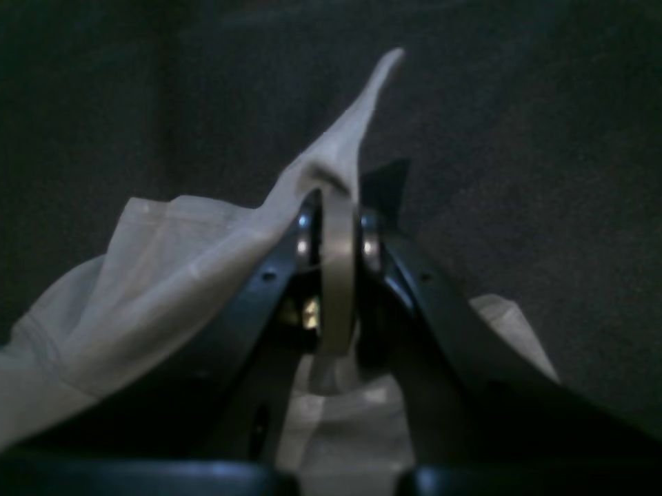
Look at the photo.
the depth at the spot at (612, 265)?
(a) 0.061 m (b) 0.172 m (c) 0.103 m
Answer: (b) 0.172 m
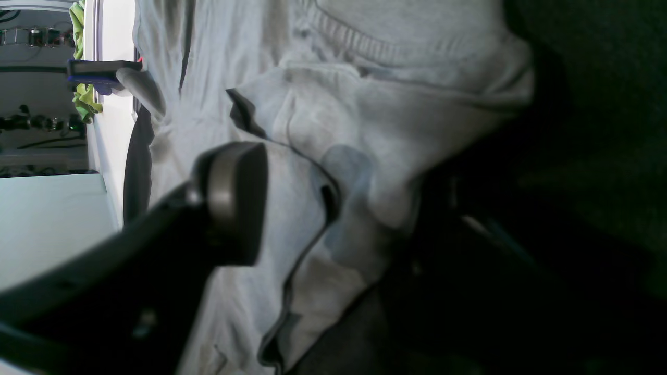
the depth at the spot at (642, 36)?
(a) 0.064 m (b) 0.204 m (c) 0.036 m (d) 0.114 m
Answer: (a) 0.064 m
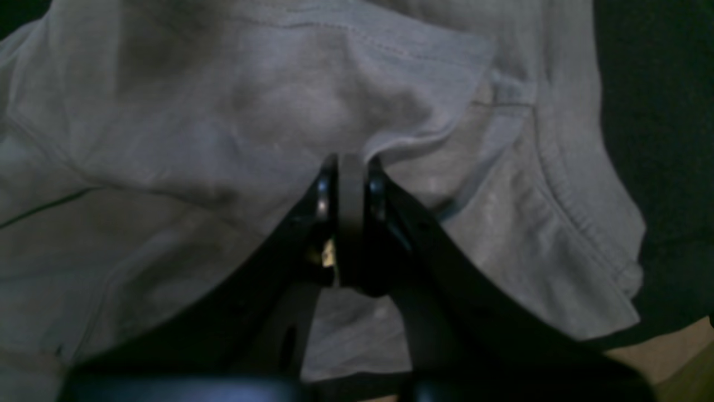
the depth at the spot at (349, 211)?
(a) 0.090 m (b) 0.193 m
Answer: (a) 0.090 m
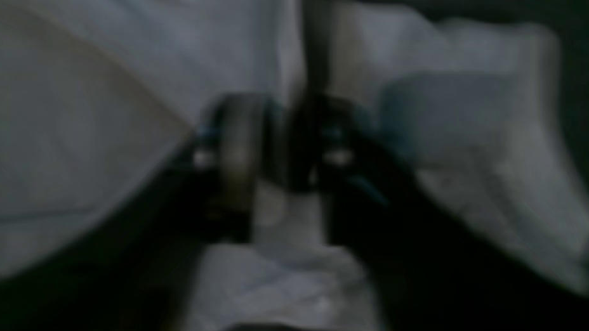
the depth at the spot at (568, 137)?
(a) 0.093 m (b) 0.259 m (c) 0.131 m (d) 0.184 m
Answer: (c) 0.131 m
